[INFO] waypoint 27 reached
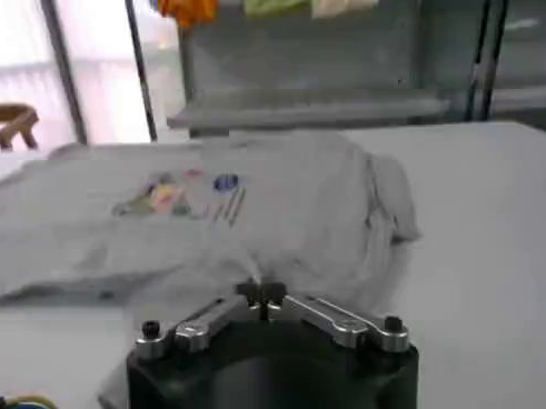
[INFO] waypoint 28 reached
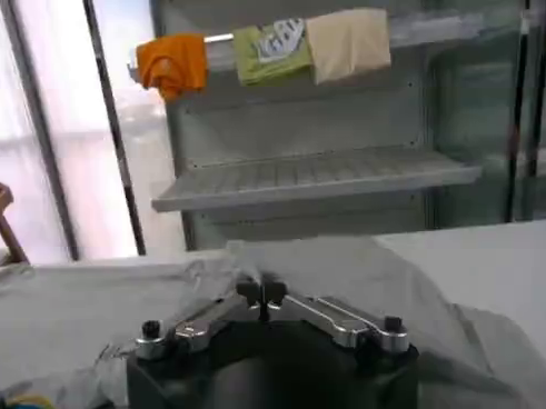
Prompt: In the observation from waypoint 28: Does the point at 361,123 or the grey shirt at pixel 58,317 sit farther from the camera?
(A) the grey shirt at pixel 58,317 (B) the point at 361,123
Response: (B) the point at 361,123

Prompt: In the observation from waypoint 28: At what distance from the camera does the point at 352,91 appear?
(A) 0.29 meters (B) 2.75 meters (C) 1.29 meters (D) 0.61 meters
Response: (C) 1.29 meters

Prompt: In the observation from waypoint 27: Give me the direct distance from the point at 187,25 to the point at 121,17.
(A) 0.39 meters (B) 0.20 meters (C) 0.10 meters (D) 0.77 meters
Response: (D) 0.77 meters

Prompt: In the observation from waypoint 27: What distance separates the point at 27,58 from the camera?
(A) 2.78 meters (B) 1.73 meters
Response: (B) 1.73 meters

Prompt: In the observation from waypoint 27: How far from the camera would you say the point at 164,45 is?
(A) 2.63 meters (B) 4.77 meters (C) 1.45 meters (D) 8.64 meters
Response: (C) 1.45 meters

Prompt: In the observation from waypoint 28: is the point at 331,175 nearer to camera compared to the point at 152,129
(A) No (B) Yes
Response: (B) Yes

